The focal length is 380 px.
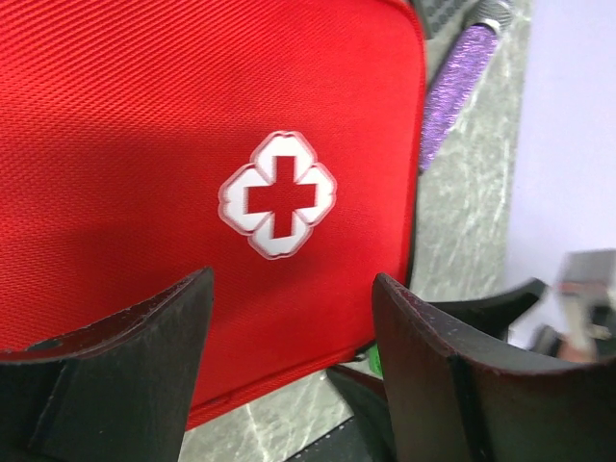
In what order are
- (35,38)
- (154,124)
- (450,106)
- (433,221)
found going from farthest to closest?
(433,221)
(450,106)
(154,124)
(35,38)

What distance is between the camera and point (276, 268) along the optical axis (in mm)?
190

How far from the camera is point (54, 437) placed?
6.0 cm

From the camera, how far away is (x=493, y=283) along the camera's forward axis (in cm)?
63.5

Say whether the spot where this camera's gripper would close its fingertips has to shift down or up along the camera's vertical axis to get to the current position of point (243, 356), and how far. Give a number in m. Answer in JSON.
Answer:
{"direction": "down", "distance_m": 0.046}

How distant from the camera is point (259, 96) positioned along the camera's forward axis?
162mm

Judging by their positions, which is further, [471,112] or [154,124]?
[471,112]

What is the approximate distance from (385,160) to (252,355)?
135mm

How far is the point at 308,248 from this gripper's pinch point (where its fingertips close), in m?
0.053

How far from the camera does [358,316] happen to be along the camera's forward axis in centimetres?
25.1

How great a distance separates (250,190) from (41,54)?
0.086 metres

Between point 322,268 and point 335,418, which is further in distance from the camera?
point 335,418

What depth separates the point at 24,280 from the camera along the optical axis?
0.123 meters

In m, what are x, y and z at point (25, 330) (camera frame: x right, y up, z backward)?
(-0.096, -0.033, -0.127)

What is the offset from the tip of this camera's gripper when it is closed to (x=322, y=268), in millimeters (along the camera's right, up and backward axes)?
(15, -2, -64)

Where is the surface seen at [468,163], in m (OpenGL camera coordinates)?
(0.218, 0.095, -0.506)

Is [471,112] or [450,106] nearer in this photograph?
[450,106]

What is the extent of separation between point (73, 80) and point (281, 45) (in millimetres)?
85

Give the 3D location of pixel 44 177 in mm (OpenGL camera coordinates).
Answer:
(-84, 18, -120)

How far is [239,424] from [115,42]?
0.303m

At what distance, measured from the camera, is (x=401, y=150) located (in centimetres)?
23.6

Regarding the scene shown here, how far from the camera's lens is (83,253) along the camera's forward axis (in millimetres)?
133

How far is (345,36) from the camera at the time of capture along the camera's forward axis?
0.188 meters

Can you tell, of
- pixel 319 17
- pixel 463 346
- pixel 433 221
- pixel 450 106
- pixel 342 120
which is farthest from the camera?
pixel 433 221

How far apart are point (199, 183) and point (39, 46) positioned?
0.066m

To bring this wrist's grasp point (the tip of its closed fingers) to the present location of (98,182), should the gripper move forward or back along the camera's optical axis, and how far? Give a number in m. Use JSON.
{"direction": "back", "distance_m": 0.019}

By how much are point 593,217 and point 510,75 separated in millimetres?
252
